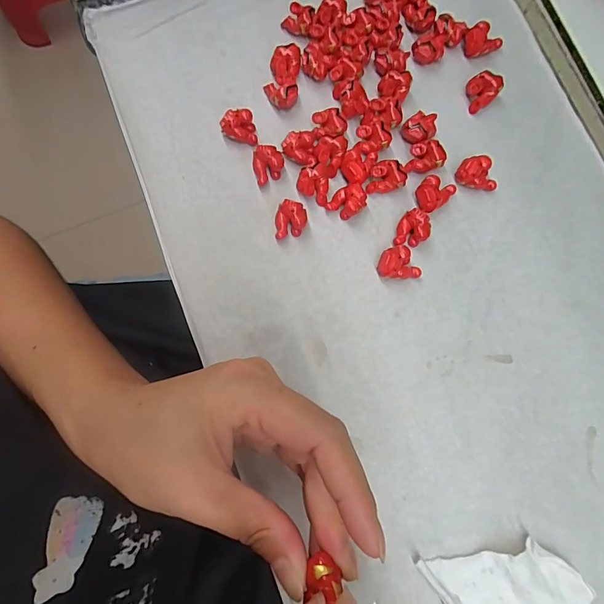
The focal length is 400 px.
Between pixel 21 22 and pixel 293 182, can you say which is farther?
pixel 21 22

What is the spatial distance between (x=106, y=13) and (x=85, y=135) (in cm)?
123.6

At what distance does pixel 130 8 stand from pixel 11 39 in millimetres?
1258

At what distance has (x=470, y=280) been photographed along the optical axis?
23.2 cm

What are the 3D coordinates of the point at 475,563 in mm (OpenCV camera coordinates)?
(86, 130, 199)

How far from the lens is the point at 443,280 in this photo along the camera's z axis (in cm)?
23.1

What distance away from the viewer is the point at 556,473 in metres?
0.211

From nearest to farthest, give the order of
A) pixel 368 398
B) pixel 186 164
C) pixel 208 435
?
pixel 208 435, pixel 368 398, pixel 186 164

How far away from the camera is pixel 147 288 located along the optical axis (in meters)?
0.364

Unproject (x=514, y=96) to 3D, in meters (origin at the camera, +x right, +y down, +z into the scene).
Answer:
(0.135, -0.131, 0.254)

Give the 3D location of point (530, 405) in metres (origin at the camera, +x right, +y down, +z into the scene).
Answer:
(0.124, 0.056, 0.218)

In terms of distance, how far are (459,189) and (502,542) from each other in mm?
193

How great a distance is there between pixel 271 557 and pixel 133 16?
315 mm

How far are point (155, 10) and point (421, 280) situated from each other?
24.3cm

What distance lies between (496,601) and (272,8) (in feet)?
1.195

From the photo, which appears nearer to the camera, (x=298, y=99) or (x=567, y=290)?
(x=567, y=290)

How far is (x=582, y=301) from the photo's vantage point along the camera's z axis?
22.8cm

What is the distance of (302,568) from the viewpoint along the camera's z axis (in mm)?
138

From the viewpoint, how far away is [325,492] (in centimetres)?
14.3

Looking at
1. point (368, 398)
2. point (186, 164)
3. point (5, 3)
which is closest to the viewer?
point (368, 398)

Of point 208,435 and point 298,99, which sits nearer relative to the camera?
point 208,435

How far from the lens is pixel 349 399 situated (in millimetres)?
219

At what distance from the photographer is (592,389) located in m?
0.219
